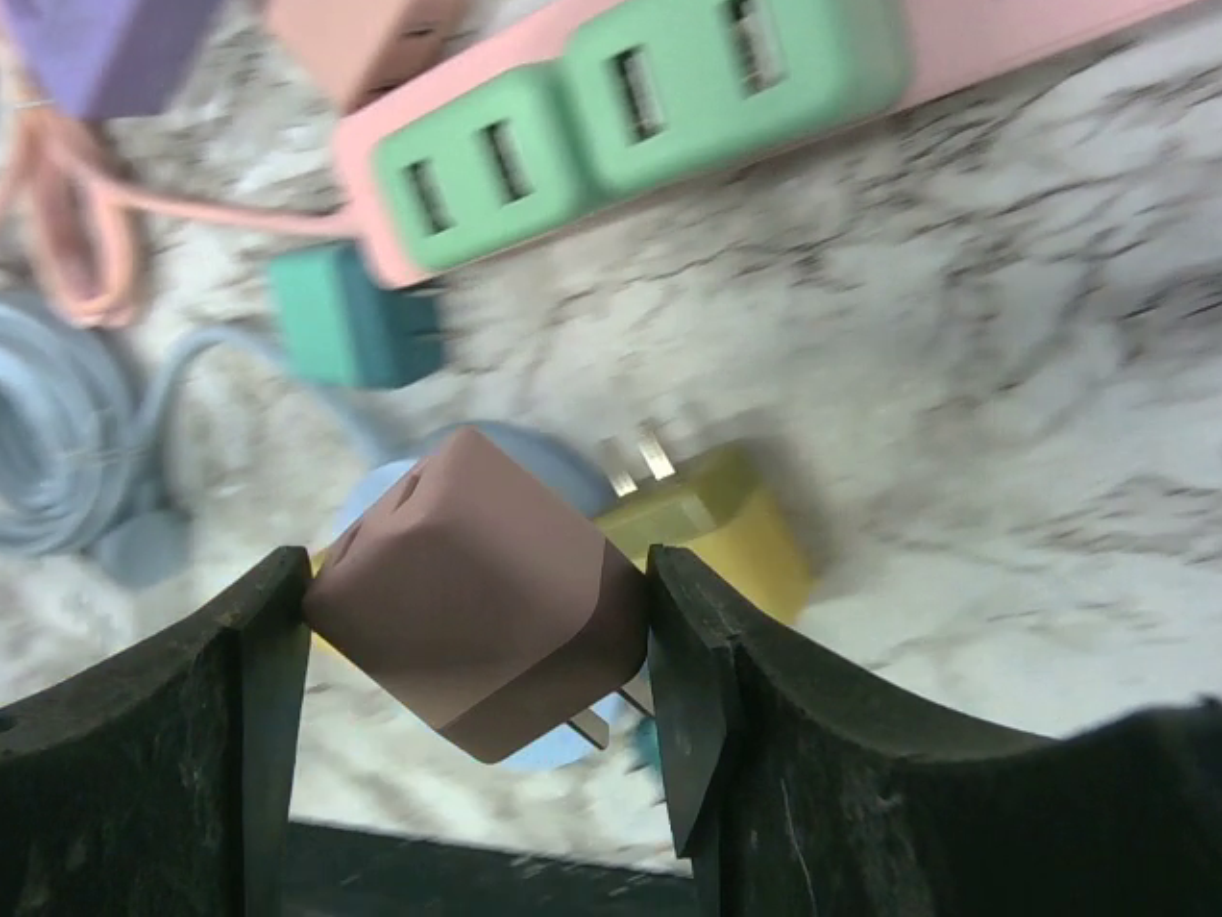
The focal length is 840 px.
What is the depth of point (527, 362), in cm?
24.1
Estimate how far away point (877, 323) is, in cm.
18.6
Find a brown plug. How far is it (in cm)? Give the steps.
Pixel: (481, 619)
Edges: (404, 704), (569, 503)
Size in the image = √((569 - 404)² + (704 - 503)²) = 260 px
True size ≈ 4.3 cm
Distance from the camera = focal length · true size / size in the image = 840 · 4.3 / 260 = 13.9 cm
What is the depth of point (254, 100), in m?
0.26
